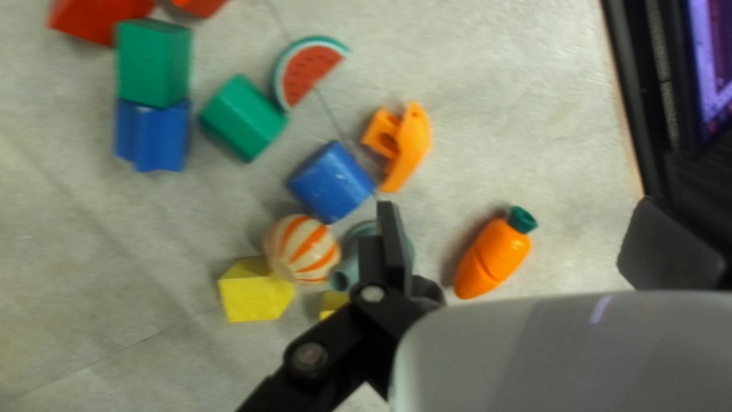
**Question:** If you measured straight from the spot at (572,375) to the blue block at (332,182) with a ruler, what would you get?
A: 204 millimetres
B: 428 millimetres
**Answer:** A: 204 millimetres

**Question:** Please compute the straight-line distance between the toy carrot at (492,258) and the spot at (643,29).
A: 65 millimetres
B: 40 millimetres
C: 166 millimetres
D: 104 millimetres
**Answer:** C: 166 millimetres

**Question:** the blue block at (332,182) further from lens than the spot at (533,314)
A: No
B: Yes
**Answer:** B: Yes

**Question:** The toy carrot at (492,258) — depth?
A: 194 millimetres
B: 285 millimetres
**Answer:** B: 285 millimetres

**Question:** What is the true 3D distance from the spot at (84,277) to the spot at (533,314)?
A: 761 millimetres
B: 1604 millimetres
C: 361 millimetres
**Answer:** C: 361 millimetres

**Question:** Is it the spot at (84,277) or the spot at (334,128) that's farther from the camera?
A: the spot at (334,128)
B: the spot at (84,277)
**Answer:** B: the spot at (84,277)

**Question:** So how far is the spot at (331,294) from the spot at (334,128)?
A: 345 millimetres
B: 556 millimetres
C: 214 millimetres
D: 133 millimetres
**Answer:** D: 133 millimetres

